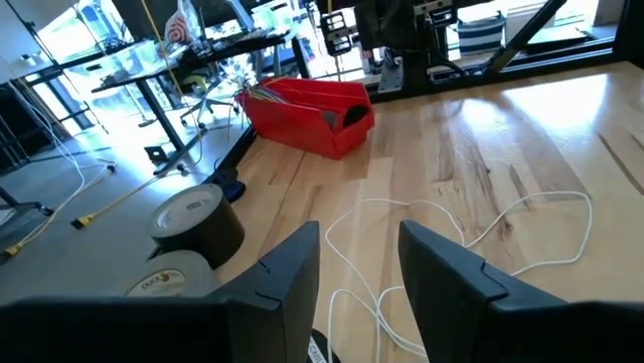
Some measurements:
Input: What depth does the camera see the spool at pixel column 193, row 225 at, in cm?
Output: 39.9
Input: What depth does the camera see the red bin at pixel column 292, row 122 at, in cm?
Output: 59.2
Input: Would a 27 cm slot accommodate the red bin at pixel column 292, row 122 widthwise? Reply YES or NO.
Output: YES.
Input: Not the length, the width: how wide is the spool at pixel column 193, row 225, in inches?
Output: 3.8
